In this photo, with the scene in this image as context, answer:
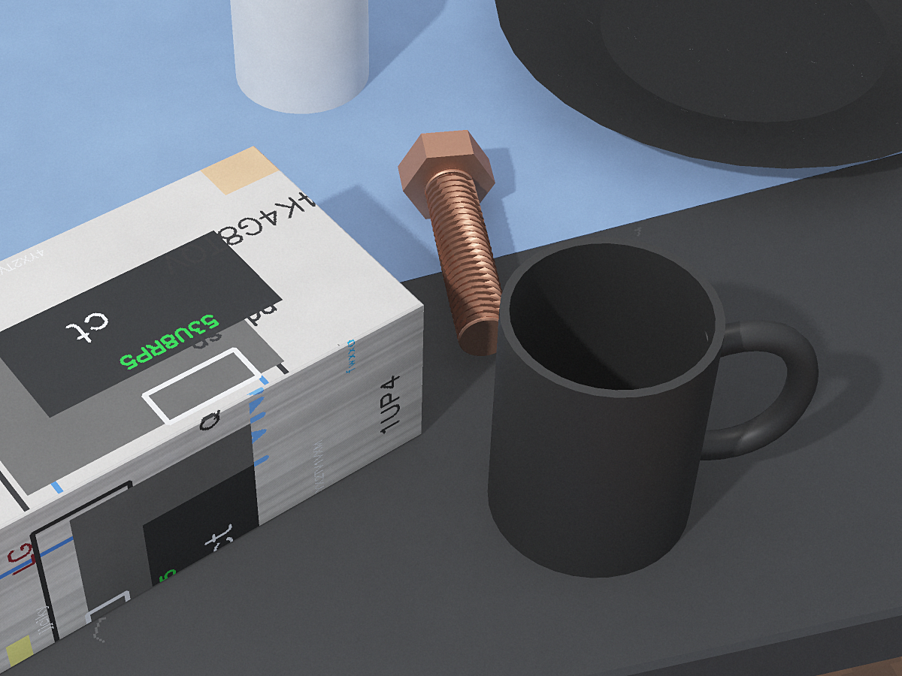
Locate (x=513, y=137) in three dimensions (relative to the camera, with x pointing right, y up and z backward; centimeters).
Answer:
(2.5, 8.2, -72.8)

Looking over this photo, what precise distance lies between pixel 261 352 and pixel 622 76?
0.867 feet

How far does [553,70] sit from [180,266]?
22.1 centimetres

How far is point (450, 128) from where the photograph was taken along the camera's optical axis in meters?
0.73

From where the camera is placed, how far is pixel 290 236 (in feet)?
1.93

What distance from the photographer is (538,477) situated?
54.9 cm

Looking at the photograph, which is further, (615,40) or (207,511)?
(615,40)

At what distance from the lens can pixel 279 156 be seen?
0.72 metres

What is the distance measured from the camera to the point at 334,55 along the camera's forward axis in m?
0.72

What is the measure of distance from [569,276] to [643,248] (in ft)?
0.08

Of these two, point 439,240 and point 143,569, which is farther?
point 439,240

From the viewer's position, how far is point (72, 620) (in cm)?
55.1

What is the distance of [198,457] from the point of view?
54.1 cm

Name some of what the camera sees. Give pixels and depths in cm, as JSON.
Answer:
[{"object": "mug", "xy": [617, 448], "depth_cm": 52.9}]

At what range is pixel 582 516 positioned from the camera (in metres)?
0.55

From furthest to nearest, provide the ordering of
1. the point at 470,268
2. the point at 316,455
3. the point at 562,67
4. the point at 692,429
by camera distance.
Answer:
1. the point at 562,67
2. the point at 470,268
3. the point at 316,455
4. the point at 692,429

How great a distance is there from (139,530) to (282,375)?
0.07 metres

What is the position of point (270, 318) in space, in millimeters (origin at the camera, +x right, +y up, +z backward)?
(-57, 6, -562)
